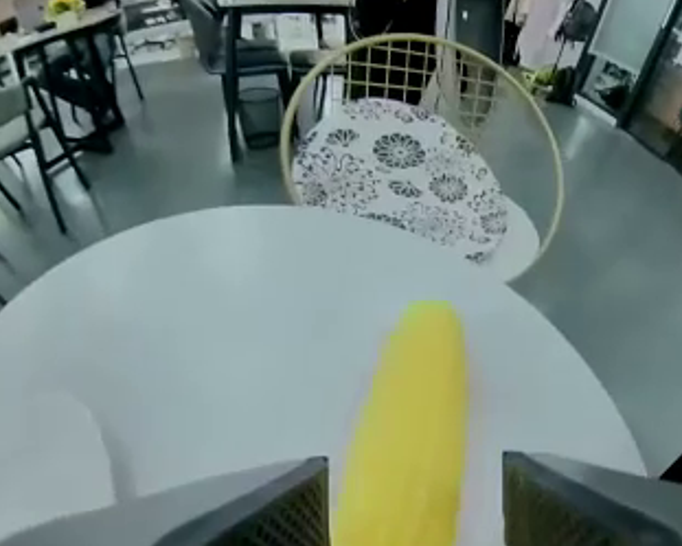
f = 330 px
- closest to lens, point (128, 172) or point (444, 215): point (444, 215)
- real distance point (141, 49) to point (347, 185): 4.493 meters
- straight-line distance point (161, 198) to point (494, 490): 1.711 meters
- point (172, 240)–point (444, 215) distance: 0.468 meters
- point (141, 49) depth: 3.413 meters
- camera range to point (161, 198): 1.506 meters
